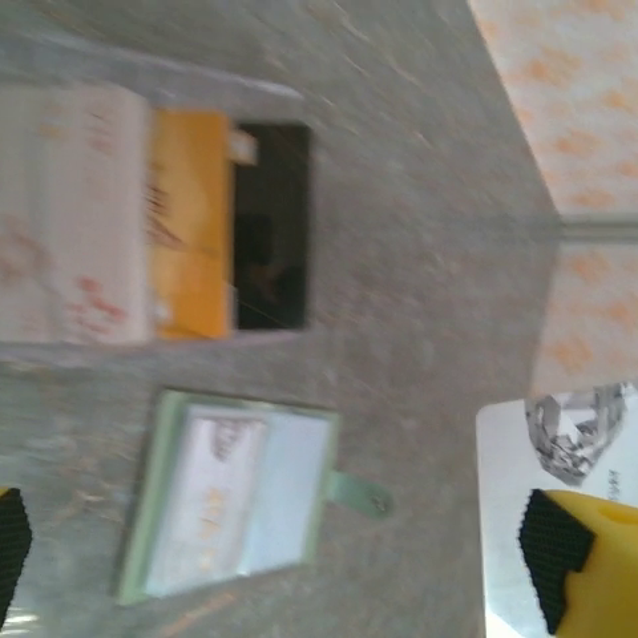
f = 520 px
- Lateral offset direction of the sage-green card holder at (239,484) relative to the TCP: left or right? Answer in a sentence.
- To line up with the sage-green card holder, the gripper must shift left.
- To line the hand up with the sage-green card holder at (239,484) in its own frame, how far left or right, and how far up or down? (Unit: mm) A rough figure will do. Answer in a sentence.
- To center the sage-green card holder at (239,484) on the tool axis, the gripper moves 19mm left and 138mm down.
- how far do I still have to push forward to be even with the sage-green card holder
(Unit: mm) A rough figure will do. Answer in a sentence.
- In the pointing direction, the distance still to close between the jaws and the sage-green card holder is 153mm.
